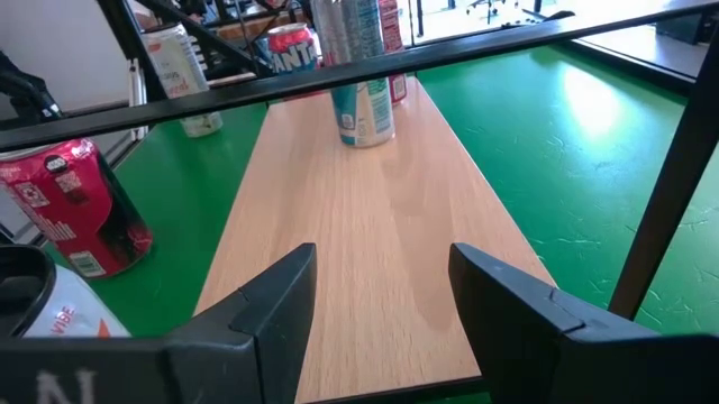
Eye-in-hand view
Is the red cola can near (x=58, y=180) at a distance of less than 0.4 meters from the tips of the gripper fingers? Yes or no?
yes
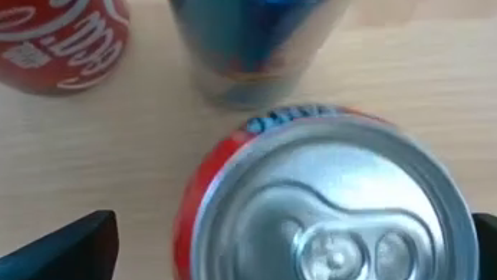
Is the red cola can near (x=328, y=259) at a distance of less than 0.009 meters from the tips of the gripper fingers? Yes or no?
no
